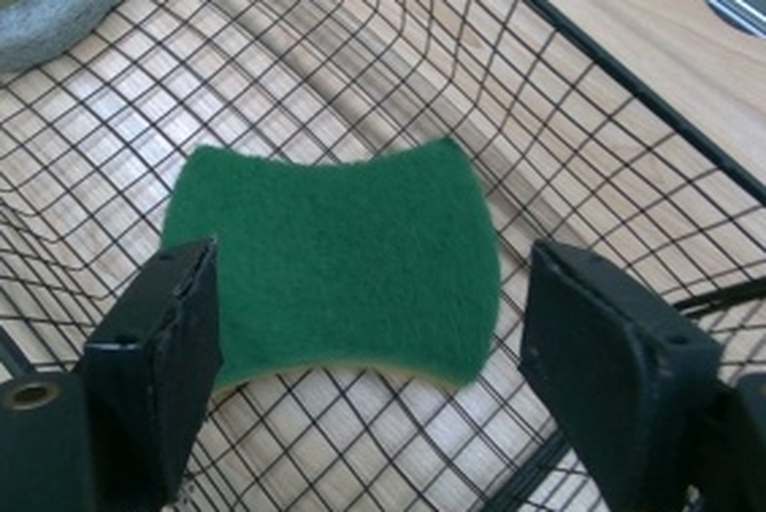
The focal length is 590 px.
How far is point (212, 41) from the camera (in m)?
0.225
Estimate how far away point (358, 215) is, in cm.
17.5
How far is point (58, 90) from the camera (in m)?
0.221
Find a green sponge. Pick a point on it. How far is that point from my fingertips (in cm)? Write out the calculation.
Where the fingertips would meet: pixel (370, 277), depth ≈ 11.2 cm
Green sponge: pixel (347, 266), depth ≈ 17.1 cm
Forward = object depth − fingertip depth = 17.1 − 11.2 = 5.9 cm
Right of the fingertips ≈ -0.2 cm
Down from the fingertips ≈ 0.0 cm
Distance = √(forward² + right² + down²) = √(5.9² + (-0.2)² + 0.0²) = 5.9 cm
